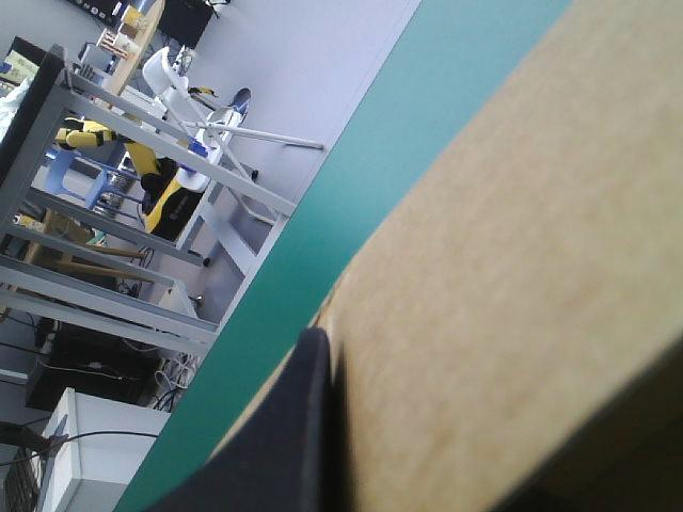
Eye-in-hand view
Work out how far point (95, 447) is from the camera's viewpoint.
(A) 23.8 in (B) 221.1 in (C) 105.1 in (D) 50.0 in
D
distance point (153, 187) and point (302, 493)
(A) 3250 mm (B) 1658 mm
A
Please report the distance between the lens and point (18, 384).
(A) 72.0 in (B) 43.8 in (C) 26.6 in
A
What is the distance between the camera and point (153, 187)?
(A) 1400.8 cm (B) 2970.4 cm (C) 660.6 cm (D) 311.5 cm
D
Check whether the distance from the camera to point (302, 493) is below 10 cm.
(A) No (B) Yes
B
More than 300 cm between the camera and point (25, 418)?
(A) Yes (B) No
B
